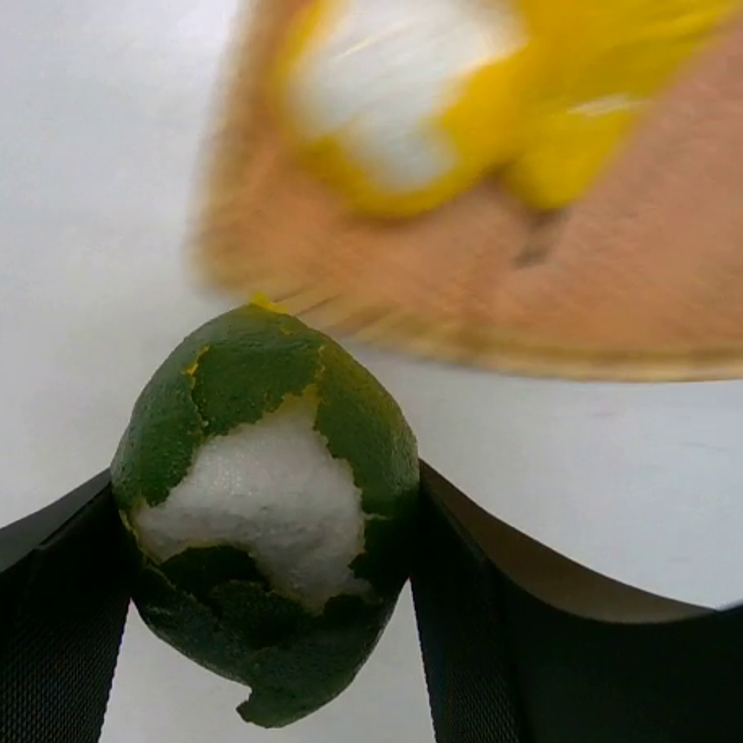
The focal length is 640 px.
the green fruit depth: 10.0 cm
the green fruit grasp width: 5.9 cm
